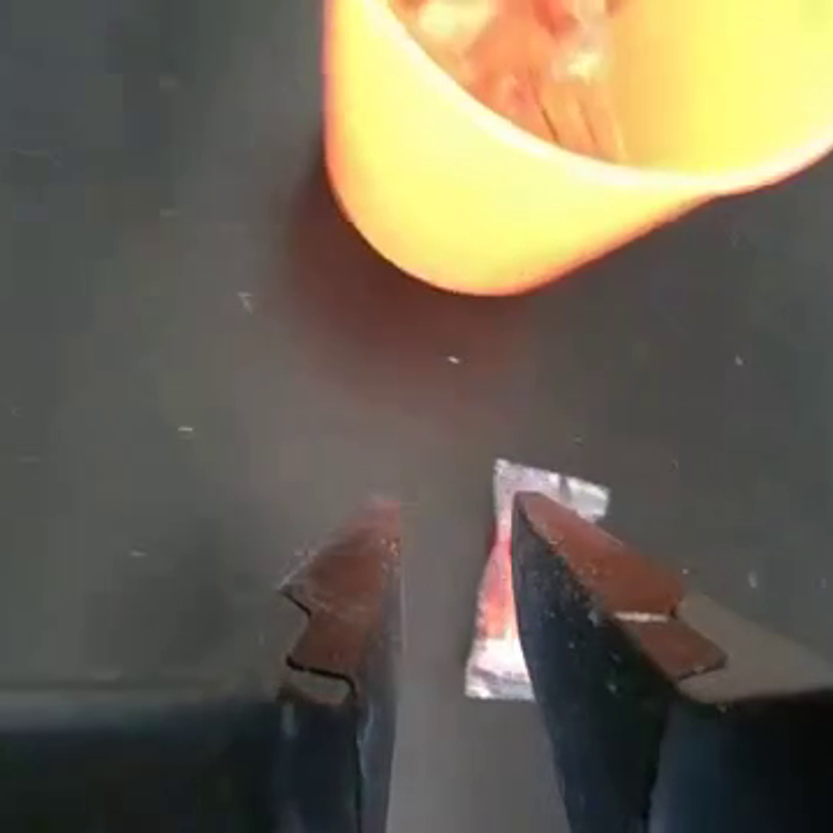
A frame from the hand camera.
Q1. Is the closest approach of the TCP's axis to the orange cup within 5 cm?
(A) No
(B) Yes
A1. (A) No

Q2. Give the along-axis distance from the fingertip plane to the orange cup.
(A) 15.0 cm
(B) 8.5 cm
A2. (A) 15.0 cm

